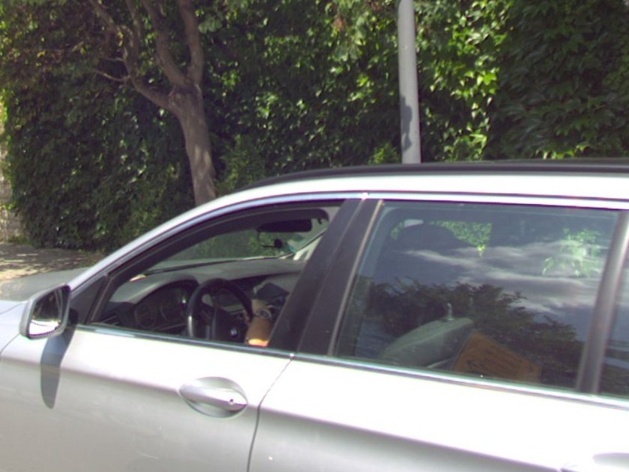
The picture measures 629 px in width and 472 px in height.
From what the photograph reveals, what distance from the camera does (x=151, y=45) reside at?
9018 mm

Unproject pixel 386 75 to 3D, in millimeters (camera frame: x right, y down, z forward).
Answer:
(758, -1672, 8030)

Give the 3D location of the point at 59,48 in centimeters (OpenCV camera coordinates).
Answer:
(-337, -240, 945)

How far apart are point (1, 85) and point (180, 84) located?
105 inches

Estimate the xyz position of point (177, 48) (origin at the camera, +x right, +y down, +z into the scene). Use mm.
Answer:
(-1594, -2117, 8476)

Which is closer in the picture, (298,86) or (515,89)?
(515,89)

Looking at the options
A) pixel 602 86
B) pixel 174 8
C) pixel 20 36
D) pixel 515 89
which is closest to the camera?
pixel 602 86

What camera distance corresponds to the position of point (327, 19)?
8.24 metres

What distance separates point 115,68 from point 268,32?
7.92 ft

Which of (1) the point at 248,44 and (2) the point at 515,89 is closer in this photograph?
(2) the point at 515,89

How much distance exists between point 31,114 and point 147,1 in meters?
2.52

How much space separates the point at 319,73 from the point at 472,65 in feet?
5.93

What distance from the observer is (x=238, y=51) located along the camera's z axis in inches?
355

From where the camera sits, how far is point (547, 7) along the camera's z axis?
685 centimetres

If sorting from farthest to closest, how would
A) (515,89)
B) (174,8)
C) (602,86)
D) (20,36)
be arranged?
(20,36)
(174,8)
(515,89)
(602,86)

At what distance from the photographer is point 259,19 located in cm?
889

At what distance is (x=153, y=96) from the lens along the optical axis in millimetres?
8000

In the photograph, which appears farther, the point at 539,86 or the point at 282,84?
the point at 282,84

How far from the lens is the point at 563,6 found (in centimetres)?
684

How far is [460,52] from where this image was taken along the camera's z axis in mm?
7560

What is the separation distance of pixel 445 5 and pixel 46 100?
6.45 metres

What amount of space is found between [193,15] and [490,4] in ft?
9.88

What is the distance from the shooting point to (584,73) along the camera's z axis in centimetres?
664
